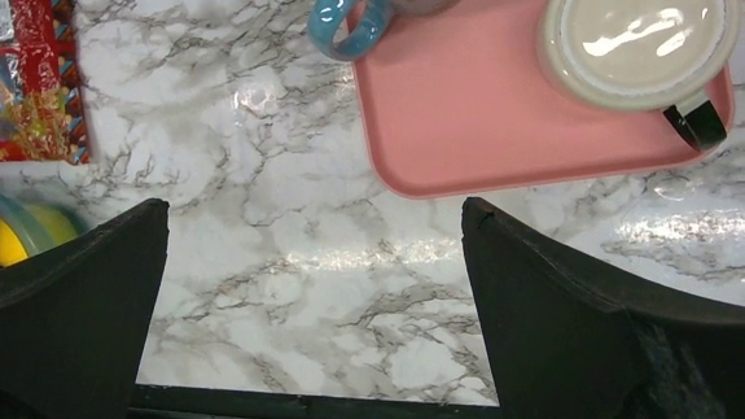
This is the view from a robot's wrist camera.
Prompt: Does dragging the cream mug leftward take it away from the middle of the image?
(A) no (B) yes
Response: A

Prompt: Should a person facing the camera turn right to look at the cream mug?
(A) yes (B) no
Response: B

